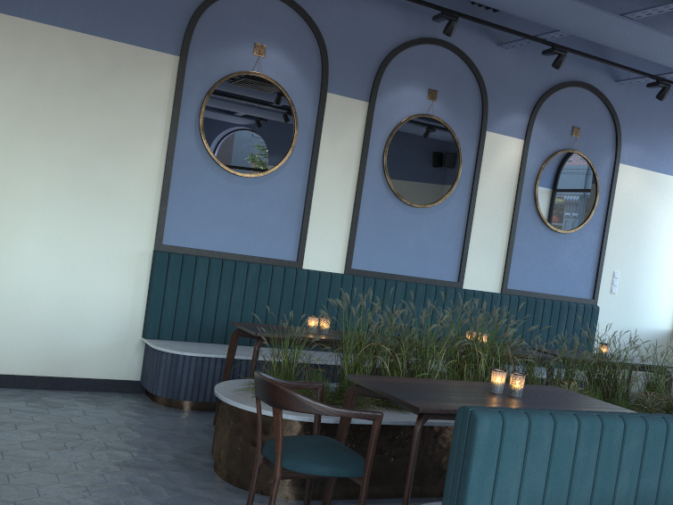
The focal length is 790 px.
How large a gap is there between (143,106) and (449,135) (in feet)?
9.38

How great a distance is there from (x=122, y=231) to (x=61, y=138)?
0.82 meters

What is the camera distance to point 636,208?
8624 mm

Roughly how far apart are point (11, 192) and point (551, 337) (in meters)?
5.31

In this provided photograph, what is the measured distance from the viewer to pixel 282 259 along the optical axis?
22.2 feet

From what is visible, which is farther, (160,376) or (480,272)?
(480,272)

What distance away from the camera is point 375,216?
23.5 ft

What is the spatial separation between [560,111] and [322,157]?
272 cm

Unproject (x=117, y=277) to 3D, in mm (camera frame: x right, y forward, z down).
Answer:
(-1708, 6151, 198)

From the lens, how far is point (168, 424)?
546cm

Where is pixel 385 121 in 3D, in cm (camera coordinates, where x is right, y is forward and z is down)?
(44, 713, -117)

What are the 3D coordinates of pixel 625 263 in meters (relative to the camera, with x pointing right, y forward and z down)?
(3.15, 8.62, 0.12)

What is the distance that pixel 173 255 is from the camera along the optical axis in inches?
247

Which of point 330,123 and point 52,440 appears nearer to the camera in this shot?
point 52,440

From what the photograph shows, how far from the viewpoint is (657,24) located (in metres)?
7.61

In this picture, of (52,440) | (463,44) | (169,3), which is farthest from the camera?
(463,44)

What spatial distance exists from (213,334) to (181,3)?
263 cm

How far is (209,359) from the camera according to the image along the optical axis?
5.95 metres

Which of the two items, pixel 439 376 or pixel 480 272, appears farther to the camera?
pixel 480 272

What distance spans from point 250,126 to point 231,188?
536 millimetres

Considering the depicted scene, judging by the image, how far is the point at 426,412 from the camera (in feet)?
11.3

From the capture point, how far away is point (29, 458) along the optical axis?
170 inches

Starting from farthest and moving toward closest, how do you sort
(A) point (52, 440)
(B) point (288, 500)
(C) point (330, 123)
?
1. (C) point (330, 123)
2. (A) point (52, 440)
3. (B) point (288, 500)
